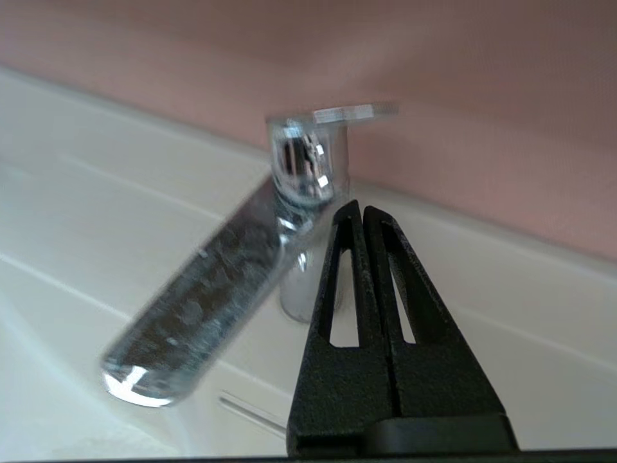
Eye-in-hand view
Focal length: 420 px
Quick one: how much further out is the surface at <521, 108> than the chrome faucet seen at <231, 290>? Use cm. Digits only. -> 3.8
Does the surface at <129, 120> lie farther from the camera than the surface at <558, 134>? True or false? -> true
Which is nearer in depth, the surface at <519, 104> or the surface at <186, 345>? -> surface at <186, 345>
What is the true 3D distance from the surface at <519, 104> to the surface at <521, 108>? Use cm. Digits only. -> 0.2
